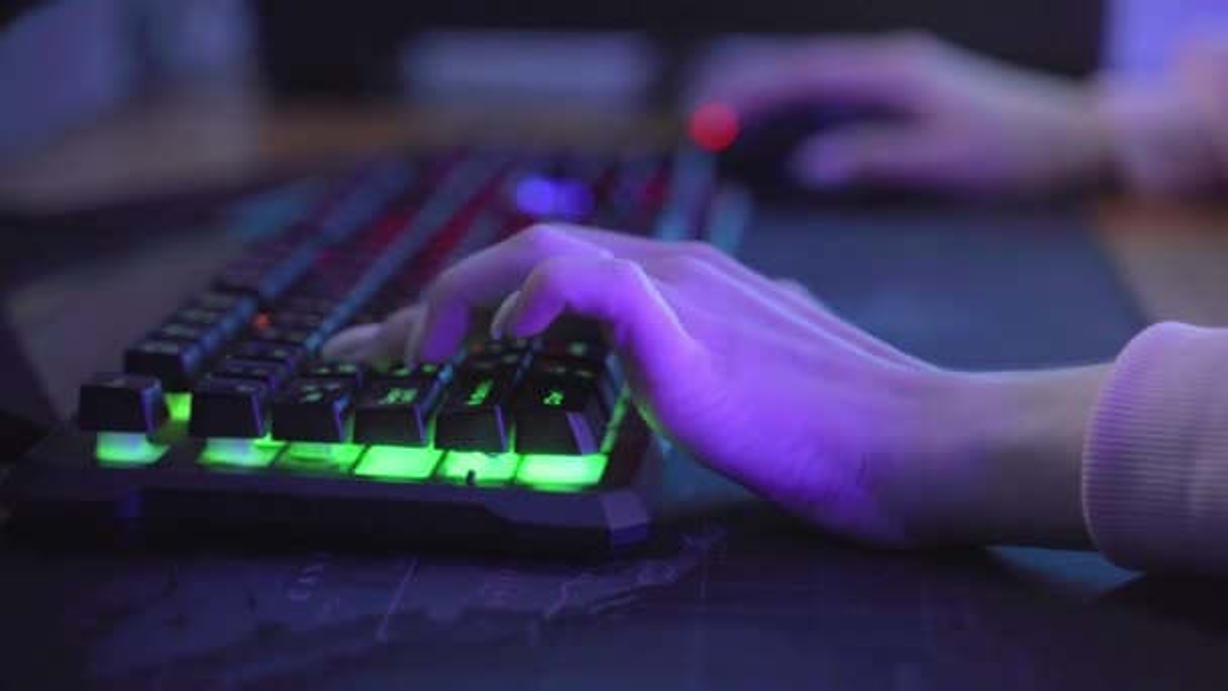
the keycap located at (122, 403) max extent ... 0.7 inches
the green backlit key located at (560, 417) grip opening ... 0.7 inches
